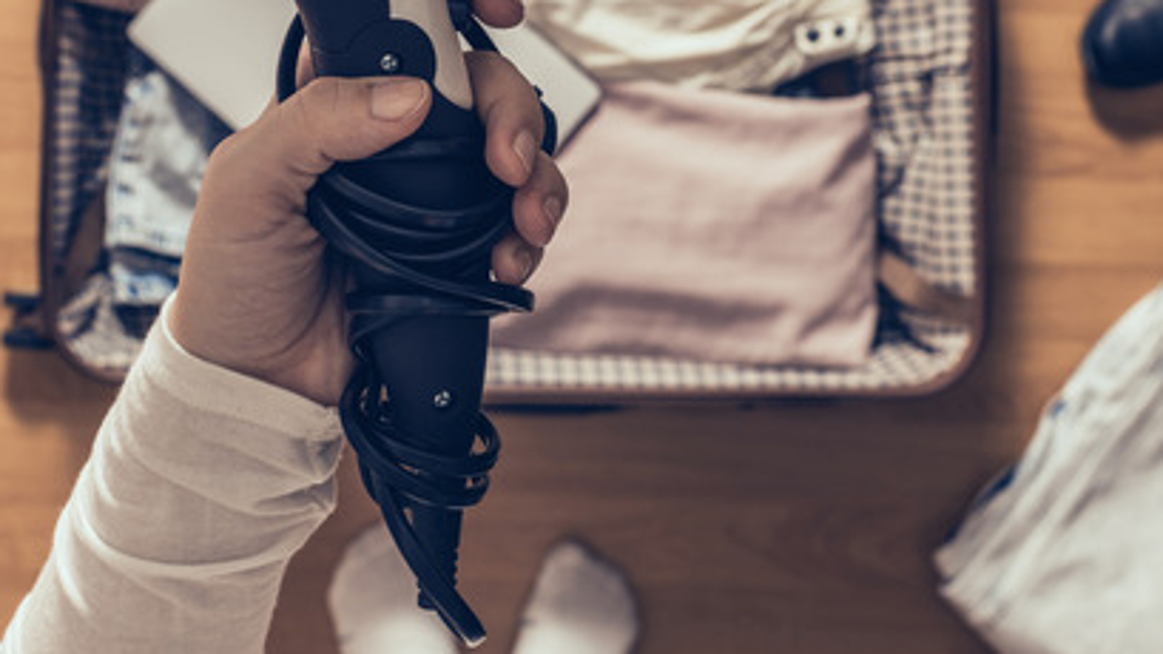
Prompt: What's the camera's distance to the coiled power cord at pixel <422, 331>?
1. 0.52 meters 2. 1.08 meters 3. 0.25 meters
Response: 1

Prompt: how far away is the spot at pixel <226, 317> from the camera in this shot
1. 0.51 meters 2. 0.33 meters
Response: 1

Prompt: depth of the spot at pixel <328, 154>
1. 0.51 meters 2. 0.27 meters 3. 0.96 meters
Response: 1

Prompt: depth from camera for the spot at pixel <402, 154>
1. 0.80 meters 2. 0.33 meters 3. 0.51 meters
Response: 3

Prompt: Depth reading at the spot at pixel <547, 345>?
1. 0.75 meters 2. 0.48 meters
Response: 1

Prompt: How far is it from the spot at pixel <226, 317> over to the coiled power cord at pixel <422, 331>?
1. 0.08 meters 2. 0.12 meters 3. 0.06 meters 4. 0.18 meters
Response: 3

